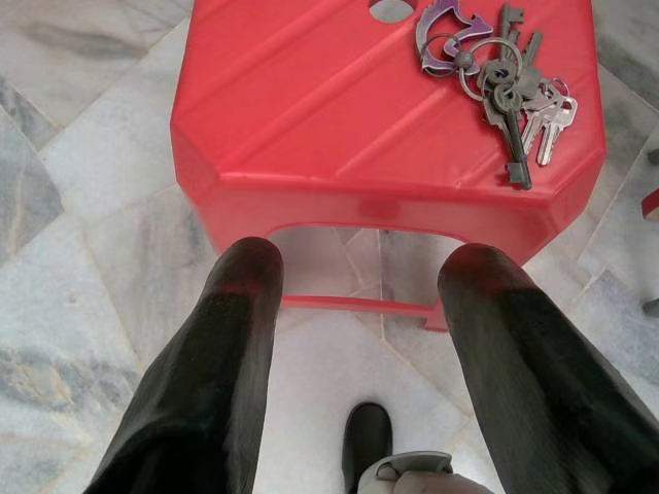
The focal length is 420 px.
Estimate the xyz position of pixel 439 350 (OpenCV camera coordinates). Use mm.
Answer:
(158, 153, 632)

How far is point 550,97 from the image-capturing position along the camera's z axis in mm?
232

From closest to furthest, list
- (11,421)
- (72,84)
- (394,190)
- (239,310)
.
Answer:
(239,310)
(394,190)
(11,421)
(72,84)

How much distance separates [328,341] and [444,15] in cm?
48.7

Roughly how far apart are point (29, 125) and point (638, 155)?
1082mm

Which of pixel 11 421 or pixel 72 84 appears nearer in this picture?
pixel 11 421

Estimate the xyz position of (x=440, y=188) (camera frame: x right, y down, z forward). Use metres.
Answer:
(0.056, -0.033, 0.223)

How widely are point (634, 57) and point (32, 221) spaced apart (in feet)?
3.665

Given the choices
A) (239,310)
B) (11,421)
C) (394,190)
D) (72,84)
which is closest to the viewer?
(239,310)

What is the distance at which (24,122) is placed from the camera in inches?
29.40

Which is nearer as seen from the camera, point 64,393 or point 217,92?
point 217,92

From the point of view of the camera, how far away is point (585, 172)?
22.9cm

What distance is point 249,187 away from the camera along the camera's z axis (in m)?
0.230

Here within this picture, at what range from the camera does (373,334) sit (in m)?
0.638

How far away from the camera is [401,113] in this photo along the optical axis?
0.235 meters

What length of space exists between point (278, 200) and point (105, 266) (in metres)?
0.554

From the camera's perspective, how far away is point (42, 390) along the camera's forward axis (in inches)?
24.56

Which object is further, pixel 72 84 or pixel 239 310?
pixel 72 84

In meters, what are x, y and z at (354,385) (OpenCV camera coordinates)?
(0.029, 0.203, 0.622)

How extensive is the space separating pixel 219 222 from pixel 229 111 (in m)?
0.069

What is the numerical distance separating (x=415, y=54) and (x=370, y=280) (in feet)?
1.486

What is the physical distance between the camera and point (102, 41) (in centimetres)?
79.9

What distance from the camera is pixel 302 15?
0.256 meters
